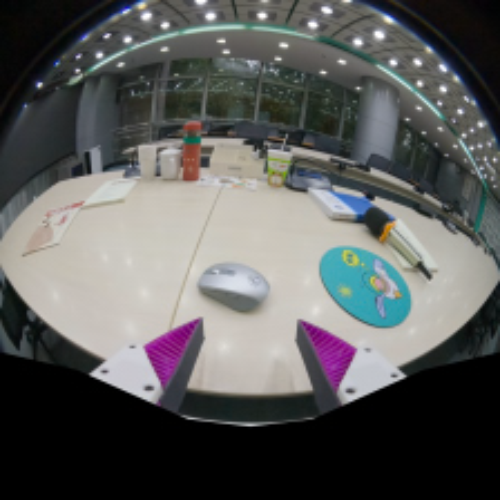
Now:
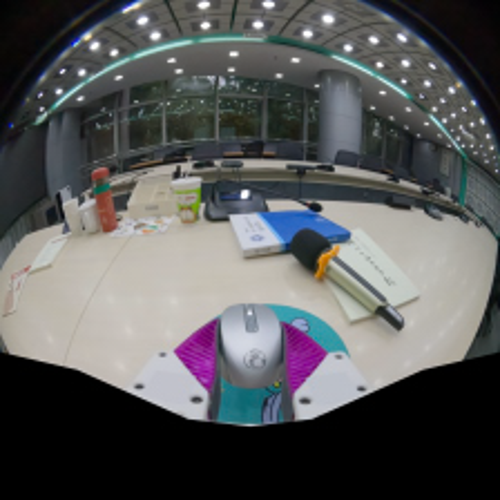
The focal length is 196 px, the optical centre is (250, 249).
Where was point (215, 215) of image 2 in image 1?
[296, 185]
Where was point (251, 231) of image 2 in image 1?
[331, 201]
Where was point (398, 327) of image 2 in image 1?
[429, 277]
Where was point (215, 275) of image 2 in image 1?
[315, 226]
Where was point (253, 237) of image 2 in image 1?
[336, 206]
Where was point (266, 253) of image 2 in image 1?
[346, 218]
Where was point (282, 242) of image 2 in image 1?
[355, 213]
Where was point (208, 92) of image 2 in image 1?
[250, 76]
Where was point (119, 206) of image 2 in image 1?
hidden
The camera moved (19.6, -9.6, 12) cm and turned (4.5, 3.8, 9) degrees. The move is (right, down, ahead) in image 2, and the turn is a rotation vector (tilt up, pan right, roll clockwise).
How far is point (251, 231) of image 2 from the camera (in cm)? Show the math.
In image 1: (331, 201)
Lens distortion: too large to triangulate
Estimated depth ≈ 48.4 cm
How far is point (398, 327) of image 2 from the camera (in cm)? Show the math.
In image 1: (429, 277)
Lens distortion: too large to triangulate
Estimated depth ≈ 21.7 cm
